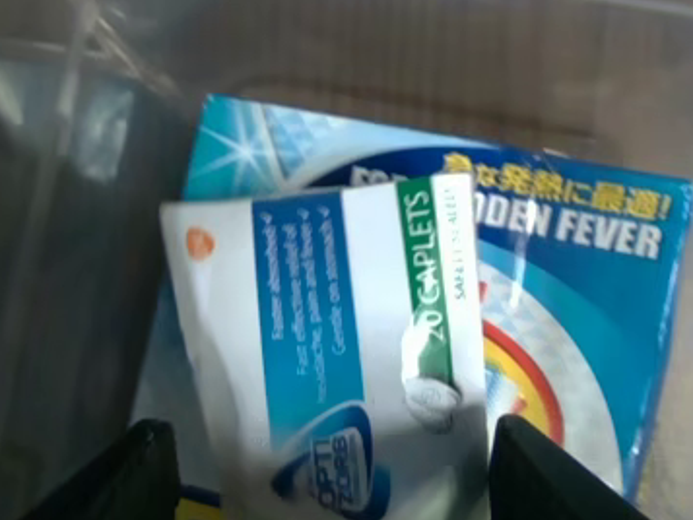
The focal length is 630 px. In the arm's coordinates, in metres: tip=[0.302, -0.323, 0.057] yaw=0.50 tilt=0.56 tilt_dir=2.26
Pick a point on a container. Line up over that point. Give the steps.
Container: at (620, 20)
Spot straight below the gripper: (308, 449)
Error right in the picture ≈ 0.070 m
Error up in the picture ≈ 0.093 m
Picture right, in the arm's axes = (cos(yaw), sin(yaw)) = (cos(0.50), sin(0.50)) = (0.878, 0.479)
Picture up, in the arm's axes = (-sin(yaw), cos(yaw)) = (-0.479, 0.878)
Move = error right * picture right + error up * picture up = 0.070 * (0.878, 0.479) + 0.093 * (-0.479, 0.878) = (0.017, 0.115) m
New position = tip + move = (0.302, -0.323) + (0.017, 0.115) = (0.319, -0.208) m
Distance to move = sqrt(0.017^2 + 0.115^2) = 0.116 m
Lined up to begin with (within 0.02 m)? 0.116 >= 0.02, so no
